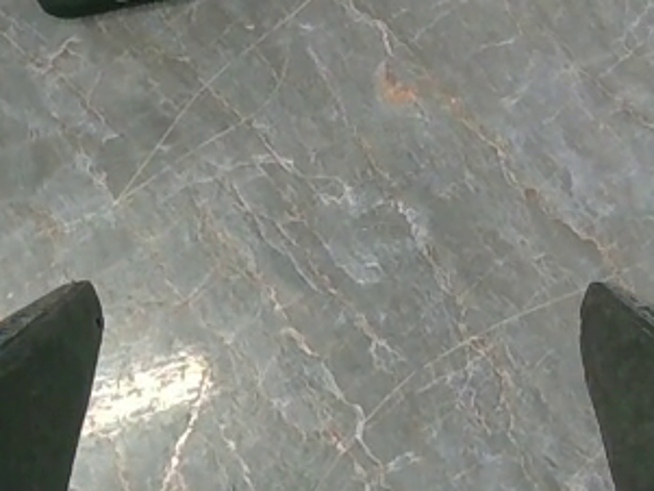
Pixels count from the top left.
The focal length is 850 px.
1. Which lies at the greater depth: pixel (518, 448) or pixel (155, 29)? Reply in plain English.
That's pixel (155, 29).
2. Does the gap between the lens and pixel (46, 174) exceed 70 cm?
no
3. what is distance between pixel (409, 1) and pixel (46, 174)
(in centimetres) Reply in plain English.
Best guess: 16.8 cm.
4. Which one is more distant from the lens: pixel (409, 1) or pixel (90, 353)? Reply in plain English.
Pixel (409, 1), it's more distant.
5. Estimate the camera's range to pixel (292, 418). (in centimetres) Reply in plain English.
Roughly 30.7 cm from the viewpoint.
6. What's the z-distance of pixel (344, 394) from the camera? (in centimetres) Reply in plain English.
Depth: 31.0 cm.
